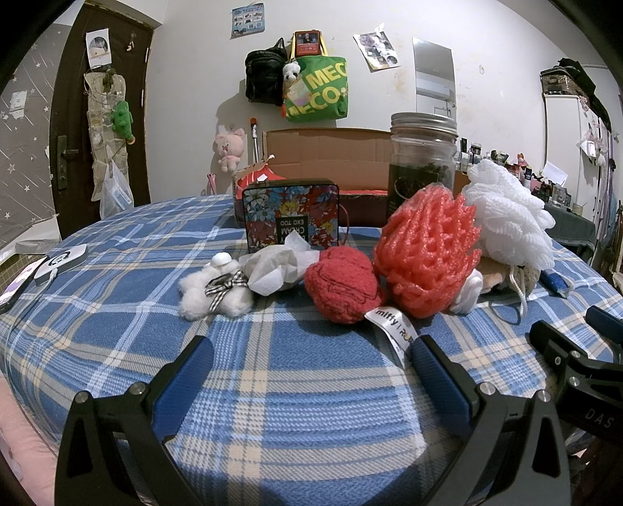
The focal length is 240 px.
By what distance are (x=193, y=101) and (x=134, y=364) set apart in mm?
1604

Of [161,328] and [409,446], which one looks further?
[161,328]

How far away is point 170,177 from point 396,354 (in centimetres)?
168.3

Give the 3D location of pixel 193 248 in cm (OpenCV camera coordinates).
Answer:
(-12.1, -2.2, 22.3)

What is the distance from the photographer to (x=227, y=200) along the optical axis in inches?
17.21

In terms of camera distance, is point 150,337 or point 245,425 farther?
point 150,337

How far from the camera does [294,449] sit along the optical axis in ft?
0.220

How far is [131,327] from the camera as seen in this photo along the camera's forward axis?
0.117 metres

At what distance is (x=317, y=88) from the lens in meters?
0.918

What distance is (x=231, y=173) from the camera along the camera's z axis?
130.7 centimetres

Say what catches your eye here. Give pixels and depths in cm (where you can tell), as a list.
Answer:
- checked bow [212,290]: 13.5 cm
- cardboard box [327,160]: 47.3 cm
- blue plaid table [296,389]: 9.1 cm
- floral tin [290,216]: 16.6 cm
- pink foam net [426,251]
- red knitted plush [343,288]: 11.5 cm

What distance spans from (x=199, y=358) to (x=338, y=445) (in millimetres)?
67

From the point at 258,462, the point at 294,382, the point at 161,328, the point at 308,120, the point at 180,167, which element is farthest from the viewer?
the point at 180,167

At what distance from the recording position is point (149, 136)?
45.17 inches

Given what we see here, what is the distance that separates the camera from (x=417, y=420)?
7.4 cm

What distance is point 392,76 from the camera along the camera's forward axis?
1010 mm

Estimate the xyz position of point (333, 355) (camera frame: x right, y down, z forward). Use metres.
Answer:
(0.010, 0.040, 0.109)

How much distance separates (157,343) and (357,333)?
0.112m
